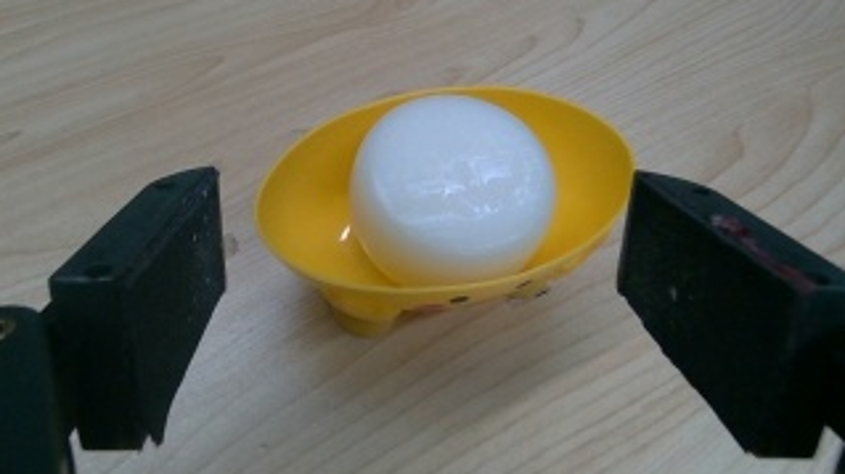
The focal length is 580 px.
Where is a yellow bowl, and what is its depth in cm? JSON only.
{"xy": [586, 165], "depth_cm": 20.5}
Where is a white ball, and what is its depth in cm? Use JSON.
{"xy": [451, 184], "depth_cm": 17.4}
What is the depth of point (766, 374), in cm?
6.9
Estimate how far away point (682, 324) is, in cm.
8.3
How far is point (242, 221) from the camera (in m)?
0.238
